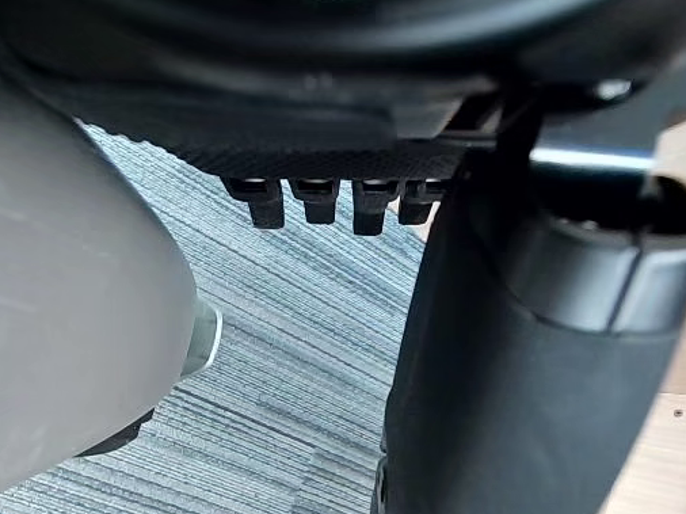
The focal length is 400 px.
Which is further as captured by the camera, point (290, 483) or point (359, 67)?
point (290, 483)

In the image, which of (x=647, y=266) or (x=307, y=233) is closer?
(x=647, y=266)

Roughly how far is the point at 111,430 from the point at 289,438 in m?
0.435

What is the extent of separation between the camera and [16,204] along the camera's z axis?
0.069m

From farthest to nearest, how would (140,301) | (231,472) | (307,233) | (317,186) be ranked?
1. (307,233)
2. (231,472)
3. (317,186)
4. (140,301)

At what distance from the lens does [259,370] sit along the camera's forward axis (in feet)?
1.697

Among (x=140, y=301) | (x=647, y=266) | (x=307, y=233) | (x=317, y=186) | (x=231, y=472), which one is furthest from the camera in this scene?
(x=307, y=233)

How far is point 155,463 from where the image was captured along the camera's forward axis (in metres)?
0.451

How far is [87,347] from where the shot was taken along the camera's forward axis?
92 millimetres

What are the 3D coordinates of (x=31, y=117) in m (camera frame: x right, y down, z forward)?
(-0.052, -0.023, 0.071)

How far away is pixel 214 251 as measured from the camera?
52.7cm

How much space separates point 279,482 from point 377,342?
229 millimetres

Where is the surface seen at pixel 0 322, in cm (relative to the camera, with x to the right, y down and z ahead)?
(-5.8, 1.1, 6.9)

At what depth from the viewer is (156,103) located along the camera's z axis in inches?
2.16

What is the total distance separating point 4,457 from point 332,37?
9.8cm

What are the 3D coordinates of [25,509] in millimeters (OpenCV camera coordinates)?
(-329, 261, 399)

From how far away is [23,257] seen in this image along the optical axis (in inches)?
2.83

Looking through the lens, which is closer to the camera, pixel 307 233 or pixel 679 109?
pixel 679 109

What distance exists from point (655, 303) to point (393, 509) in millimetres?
48

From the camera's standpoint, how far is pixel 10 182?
68 mm

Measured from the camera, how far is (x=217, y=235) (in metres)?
0.532

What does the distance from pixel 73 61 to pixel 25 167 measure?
0.030 meters
